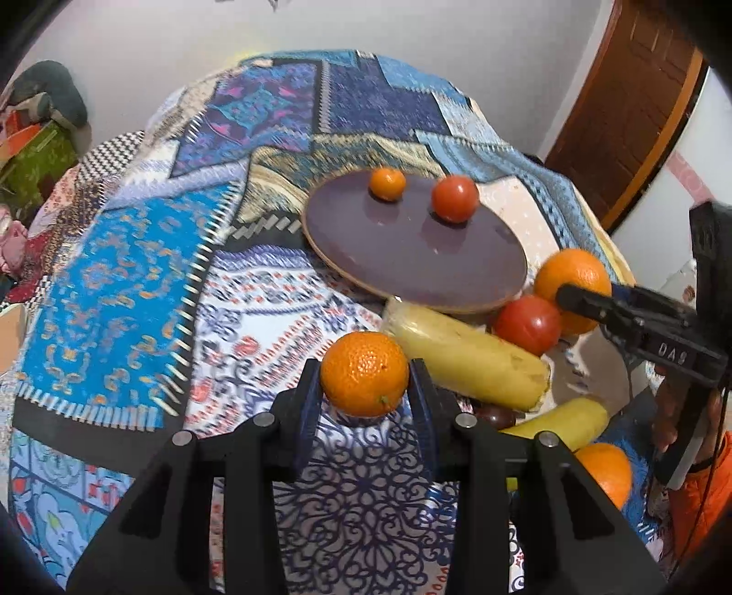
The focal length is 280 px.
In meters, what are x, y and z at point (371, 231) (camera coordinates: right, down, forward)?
(0.003, -0.053, 0.229)

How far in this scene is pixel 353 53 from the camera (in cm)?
46.8

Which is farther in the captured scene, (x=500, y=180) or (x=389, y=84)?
(x=389, y=84)

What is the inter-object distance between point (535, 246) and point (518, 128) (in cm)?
199.8

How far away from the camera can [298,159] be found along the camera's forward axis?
0.283 metres

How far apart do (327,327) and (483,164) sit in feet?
1.088

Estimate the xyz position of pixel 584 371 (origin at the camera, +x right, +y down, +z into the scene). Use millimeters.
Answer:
(178, 62, 173)

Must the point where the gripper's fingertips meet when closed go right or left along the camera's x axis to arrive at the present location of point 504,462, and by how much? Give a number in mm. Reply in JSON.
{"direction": "right", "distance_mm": 35}

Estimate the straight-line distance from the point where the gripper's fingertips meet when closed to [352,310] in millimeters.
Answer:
54

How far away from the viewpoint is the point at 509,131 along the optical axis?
1590 millimetres

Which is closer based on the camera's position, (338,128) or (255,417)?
(255,417)

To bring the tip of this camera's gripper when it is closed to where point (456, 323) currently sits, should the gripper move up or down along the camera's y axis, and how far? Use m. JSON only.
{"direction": "up", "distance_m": 0.020}

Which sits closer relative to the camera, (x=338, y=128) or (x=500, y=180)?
(x=500, y=180)

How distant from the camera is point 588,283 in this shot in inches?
5.93

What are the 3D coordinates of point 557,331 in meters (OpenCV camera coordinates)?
(0.125, 0.023, 0.153)

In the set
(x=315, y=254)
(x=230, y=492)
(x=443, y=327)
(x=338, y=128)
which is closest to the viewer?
(x=230, y=492)

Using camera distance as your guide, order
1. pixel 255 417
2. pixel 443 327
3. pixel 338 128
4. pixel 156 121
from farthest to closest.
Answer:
pixel 156 121
pixel 338 128
pixel 443 327
pixel 255 417

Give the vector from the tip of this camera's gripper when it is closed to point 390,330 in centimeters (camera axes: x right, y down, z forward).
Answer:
(1.2, -1.8, 0.8)

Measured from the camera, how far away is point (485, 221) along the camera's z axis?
261 millimetres

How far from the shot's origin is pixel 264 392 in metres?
0.134

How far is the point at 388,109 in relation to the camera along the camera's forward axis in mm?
382

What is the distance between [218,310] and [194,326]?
0.019 m

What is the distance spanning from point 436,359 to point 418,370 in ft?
0.110

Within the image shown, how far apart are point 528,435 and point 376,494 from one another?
0.081 m

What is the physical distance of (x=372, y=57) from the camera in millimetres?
477

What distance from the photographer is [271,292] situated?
0.179 metres

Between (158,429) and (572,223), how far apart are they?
418mm
